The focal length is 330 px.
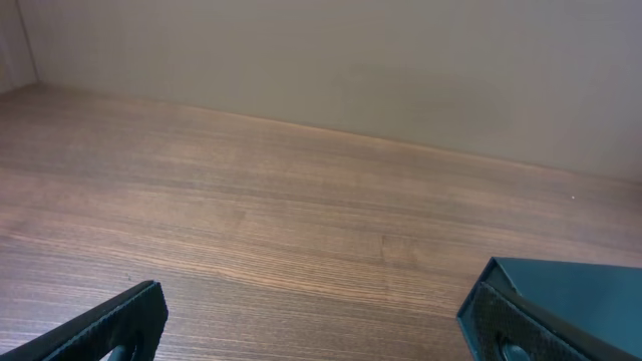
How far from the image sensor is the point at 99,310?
7.2cm

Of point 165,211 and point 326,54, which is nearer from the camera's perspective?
point 165,211

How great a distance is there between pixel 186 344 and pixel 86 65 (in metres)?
0.586

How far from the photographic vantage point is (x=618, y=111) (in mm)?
574

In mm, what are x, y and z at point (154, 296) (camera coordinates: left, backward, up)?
(47, -90, -32)

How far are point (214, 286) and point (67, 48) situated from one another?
1.861 feet

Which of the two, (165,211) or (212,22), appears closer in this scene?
(165,211)

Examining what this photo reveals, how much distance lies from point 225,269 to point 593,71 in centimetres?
65.0

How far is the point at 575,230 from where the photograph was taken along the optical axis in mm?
465

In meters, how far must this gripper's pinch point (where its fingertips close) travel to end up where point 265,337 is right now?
0.193

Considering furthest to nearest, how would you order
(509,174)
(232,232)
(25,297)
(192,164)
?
(509,174)
(192,164)
(232,232)
(25,297)

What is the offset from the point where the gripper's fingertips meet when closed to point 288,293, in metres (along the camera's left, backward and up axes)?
(0.030, -0.203, -0.069)

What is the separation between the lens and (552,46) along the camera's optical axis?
0.522 meters

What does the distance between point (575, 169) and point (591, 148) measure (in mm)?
48

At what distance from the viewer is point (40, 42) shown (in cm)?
57.5

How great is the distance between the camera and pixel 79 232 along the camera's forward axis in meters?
0.318

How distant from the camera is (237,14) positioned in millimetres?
527

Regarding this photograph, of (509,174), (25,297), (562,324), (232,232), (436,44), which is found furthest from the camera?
(509,174)

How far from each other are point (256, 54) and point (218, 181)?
0.257 m

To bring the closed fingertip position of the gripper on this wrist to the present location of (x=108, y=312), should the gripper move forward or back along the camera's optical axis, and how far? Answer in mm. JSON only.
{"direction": "back", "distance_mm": 23}

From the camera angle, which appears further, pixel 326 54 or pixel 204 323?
pixel 326 54

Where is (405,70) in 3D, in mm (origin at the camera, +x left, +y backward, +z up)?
(-144, -559, 191)

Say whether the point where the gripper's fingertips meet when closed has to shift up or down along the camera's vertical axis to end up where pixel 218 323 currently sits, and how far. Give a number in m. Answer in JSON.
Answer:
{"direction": "down", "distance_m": 0.082}

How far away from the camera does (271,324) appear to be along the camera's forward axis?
0.270 m

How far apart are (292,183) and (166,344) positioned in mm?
253

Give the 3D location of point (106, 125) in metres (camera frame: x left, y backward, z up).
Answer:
(0.337, -0.506, 0.087)

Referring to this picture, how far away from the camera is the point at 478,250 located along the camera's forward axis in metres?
0.393
